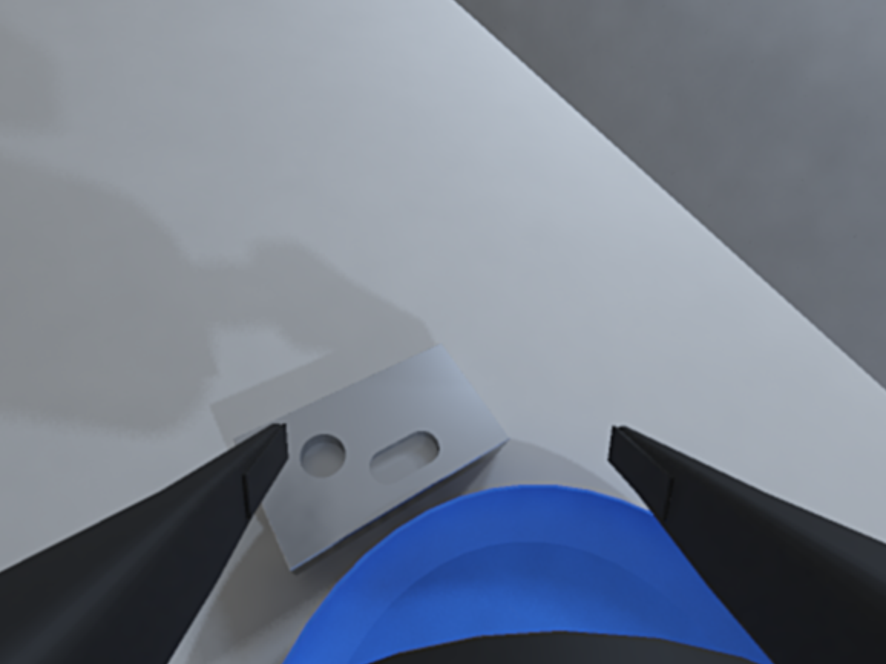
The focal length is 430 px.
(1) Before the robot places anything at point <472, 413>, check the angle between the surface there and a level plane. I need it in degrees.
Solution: 0
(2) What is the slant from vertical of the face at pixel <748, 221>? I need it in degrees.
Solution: 0
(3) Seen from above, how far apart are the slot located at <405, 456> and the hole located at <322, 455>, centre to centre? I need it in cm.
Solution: 3
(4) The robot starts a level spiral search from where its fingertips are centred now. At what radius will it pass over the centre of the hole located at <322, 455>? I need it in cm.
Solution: 4
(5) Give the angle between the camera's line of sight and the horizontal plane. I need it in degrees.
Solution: 54
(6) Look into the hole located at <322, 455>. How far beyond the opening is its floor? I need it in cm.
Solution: 1
